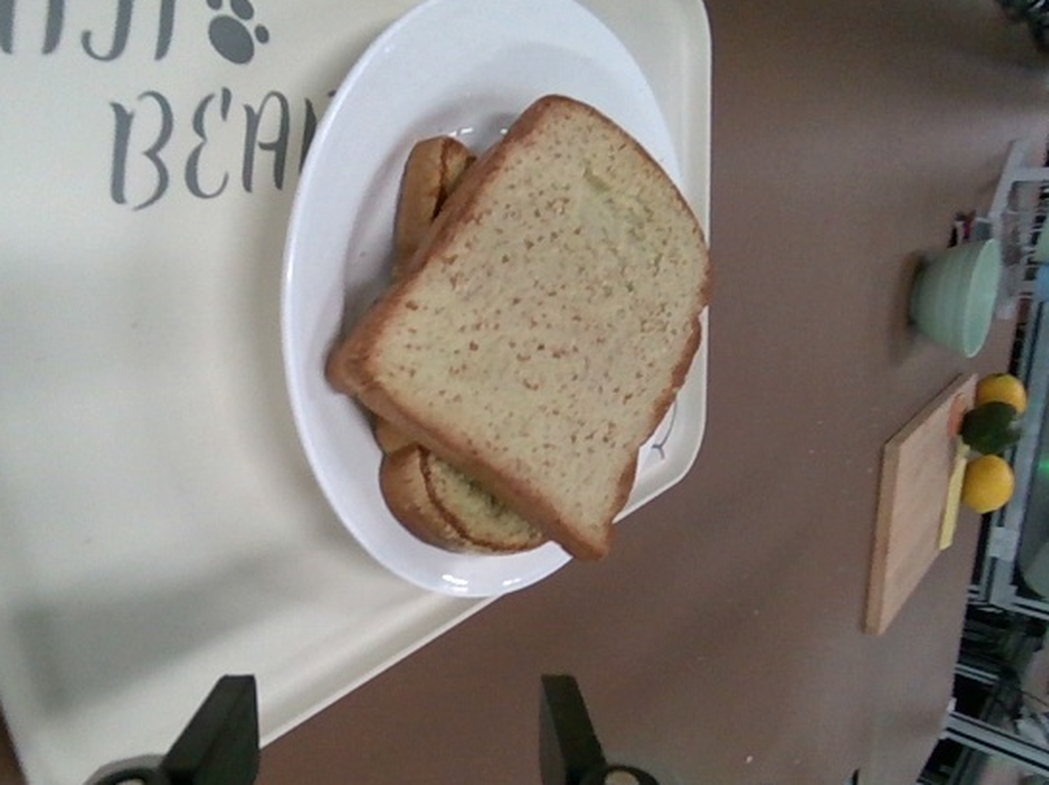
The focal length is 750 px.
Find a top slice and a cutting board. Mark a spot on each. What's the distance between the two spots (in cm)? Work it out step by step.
Top slice: pixel (530, 351), depth: about 24.7 cm
Cutting board: pixel (921, 456), depth: about 84.8 cm
Difference in the image plane: about 52.1 cm
Depth difference = 84.8 - 24.7 = 60.1 cm
Total distance = sqrt(difference in the image plane^2 + depth difference^2) = sqrt(52.1^2 + 60.1^2) = 79.5 cm
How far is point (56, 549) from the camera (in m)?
0.205
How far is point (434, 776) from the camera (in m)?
0.335
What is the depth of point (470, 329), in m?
0.237
